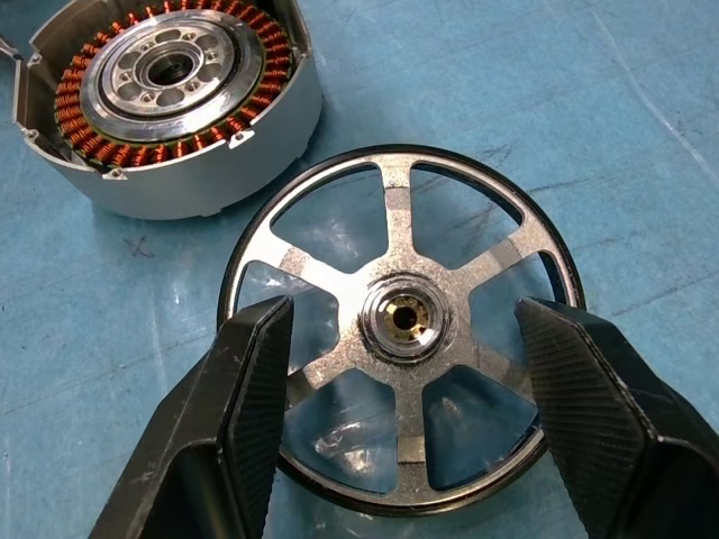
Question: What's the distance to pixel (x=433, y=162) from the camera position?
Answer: The camera is 10.9 centimetres from pixel (x=433, y=162).

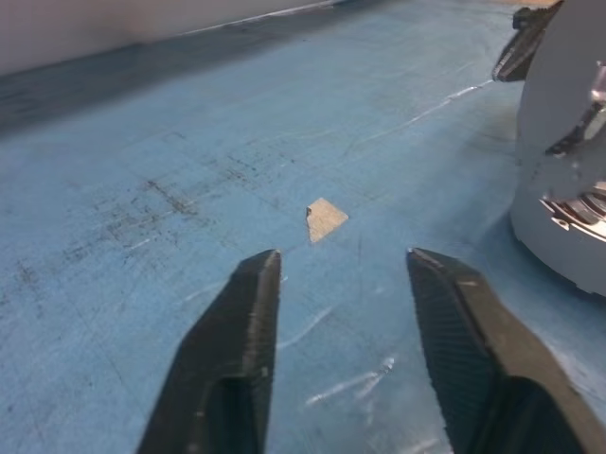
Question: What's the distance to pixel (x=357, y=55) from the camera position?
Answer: The camera is 42.8 centimetres from pixel (x=357, y=55).

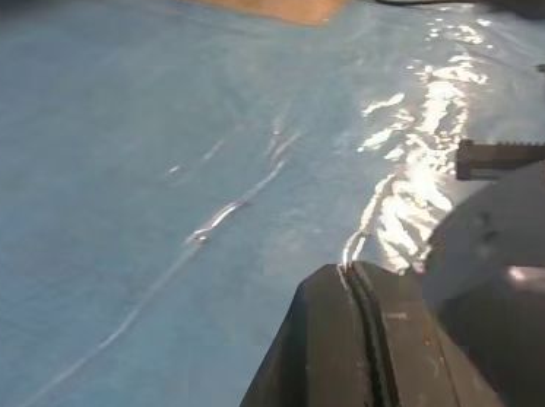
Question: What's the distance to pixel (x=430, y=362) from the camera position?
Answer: The camera is 6.8 centimetres from pixel (x=430, y=362).

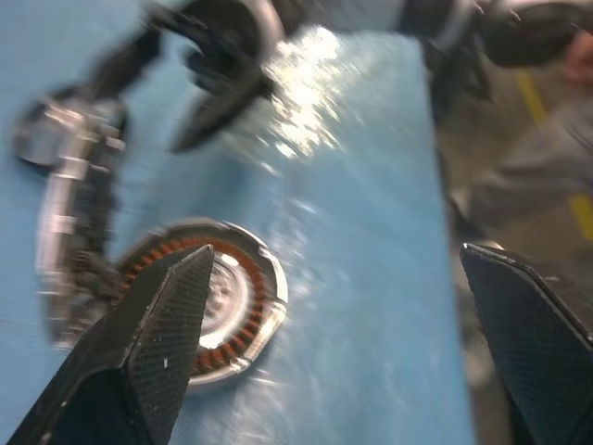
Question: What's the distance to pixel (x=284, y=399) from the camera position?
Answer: The camera is 20.4 centimetres from pixel (x=284, y=399).

